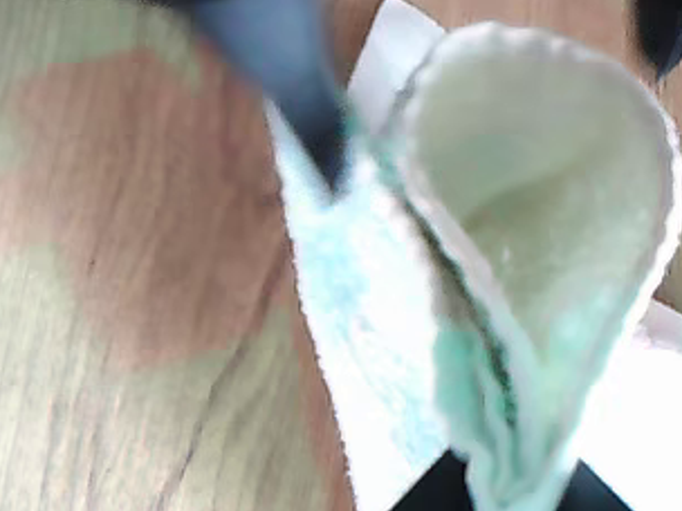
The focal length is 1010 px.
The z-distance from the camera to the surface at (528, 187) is 0.15 m.
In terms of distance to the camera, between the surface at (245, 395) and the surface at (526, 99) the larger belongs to the surface at (245, 395).
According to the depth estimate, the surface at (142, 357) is 0.21 m from the camera.
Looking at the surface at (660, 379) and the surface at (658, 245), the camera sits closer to the surface at (658, 245).
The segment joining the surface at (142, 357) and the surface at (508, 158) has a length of 0.09 m.
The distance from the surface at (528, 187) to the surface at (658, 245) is 0.02 m.
